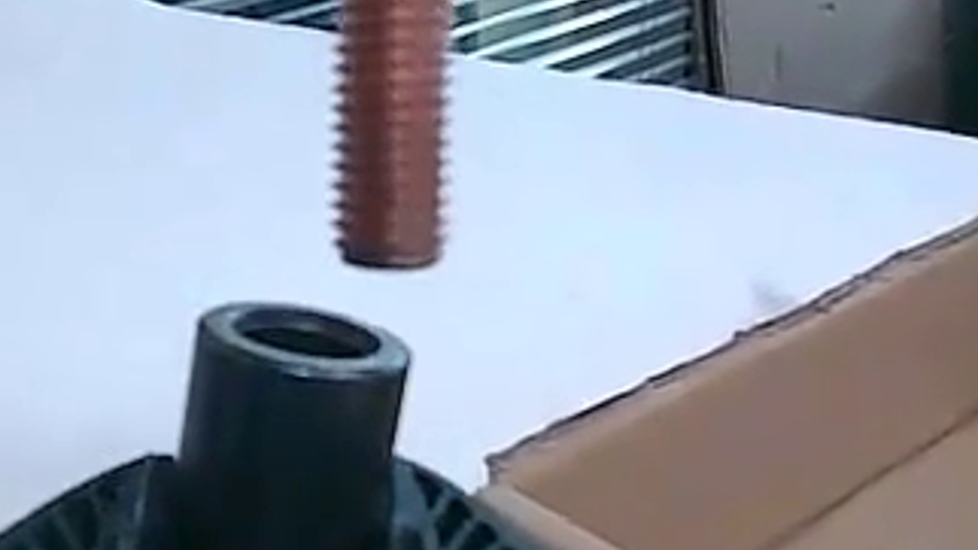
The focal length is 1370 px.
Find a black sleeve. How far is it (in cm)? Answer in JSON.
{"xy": [277, 515], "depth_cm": 11.2}
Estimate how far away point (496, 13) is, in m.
1.093
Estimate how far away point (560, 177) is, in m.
0.402
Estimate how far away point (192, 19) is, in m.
0.603
